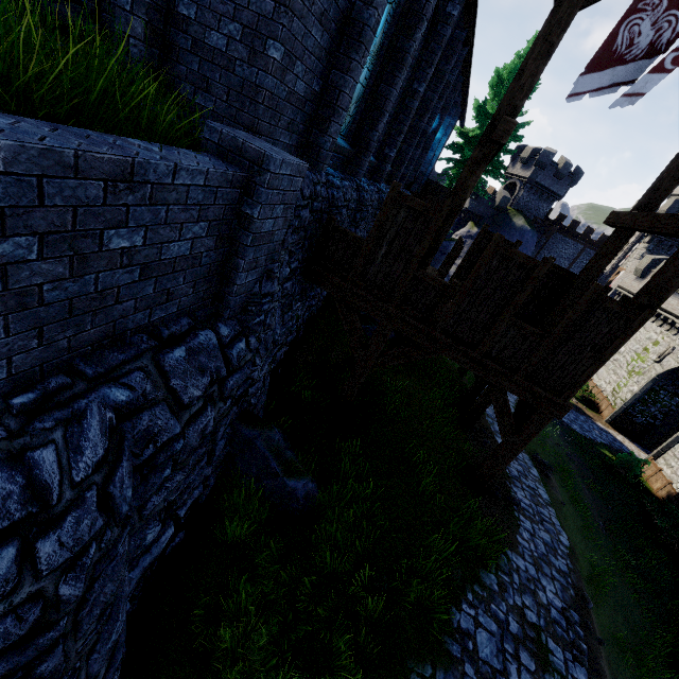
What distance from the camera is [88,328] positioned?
3.00m

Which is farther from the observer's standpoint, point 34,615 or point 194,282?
point 194,282

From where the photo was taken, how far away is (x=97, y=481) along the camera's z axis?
2.73 meters

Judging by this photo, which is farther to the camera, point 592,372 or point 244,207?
point 592,372

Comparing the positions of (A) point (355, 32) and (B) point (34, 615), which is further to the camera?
(A) point (355, 32)

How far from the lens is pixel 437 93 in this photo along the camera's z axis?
512 inches

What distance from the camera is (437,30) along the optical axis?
32.8ft

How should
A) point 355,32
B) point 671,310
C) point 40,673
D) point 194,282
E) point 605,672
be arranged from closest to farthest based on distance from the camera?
point 40,673, point 194,282, point 355,32, point 605,672, point 671,310

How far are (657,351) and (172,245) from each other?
32.3 meters

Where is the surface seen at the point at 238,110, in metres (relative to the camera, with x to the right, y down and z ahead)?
(-1.50, -3.39, 5.03)

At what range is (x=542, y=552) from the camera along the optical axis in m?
7.80

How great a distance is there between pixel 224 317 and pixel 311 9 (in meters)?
4.52

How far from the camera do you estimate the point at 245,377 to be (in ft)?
17.4

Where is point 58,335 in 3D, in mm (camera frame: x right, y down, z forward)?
(-2284, -30, 2764)

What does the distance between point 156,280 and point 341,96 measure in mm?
4986

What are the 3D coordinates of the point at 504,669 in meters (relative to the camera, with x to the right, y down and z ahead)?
(2.54, 5.10, 5.23)

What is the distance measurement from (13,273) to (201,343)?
2.13 m

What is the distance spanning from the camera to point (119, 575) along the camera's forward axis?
3.16 m

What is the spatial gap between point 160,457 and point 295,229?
4.37m

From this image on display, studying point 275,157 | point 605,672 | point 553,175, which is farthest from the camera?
point 553,175

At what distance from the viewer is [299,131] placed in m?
6.18

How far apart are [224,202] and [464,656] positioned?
7164 millimetres

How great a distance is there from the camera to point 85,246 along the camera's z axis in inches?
101
